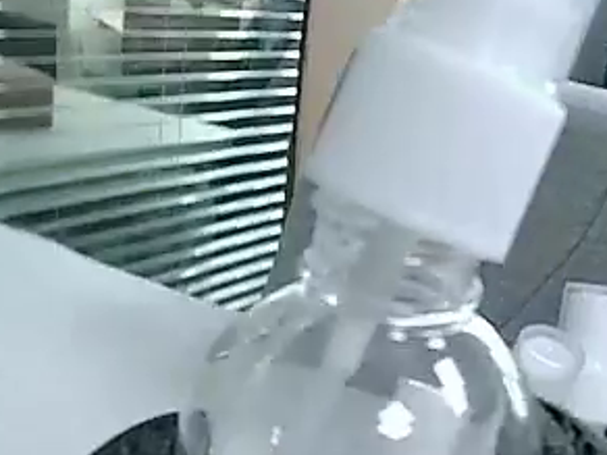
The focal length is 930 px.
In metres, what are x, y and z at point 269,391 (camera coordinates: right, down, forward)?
(-0.004, 0.019, 0.107)

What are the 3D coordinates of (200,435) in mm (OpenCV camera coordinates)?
(-12, 25, 112)

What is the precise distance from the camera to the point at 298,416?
104 millimetres

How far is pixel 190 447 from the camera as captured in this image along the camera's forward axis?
113 mm

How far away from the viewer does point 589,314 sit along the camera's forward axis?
0.927 feet

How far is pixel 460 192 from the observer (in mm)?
98

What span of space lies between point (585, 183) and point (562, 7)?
0.41m

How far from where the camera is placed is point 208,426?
11.1cm

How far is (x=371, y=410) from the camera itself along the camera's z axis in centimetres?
10.2

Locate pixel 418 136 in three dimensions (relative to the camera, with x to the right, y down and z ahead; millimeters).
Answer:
(12, -10, 98)

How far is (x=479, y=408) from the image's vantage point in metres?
0.10

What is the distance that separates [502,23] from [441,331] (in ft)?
0.11

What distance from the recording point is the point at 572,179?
1.613ft

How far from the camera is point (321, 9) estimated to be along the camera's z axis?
1.18 metres

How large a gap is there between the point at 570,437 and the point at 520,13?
0.05 meters
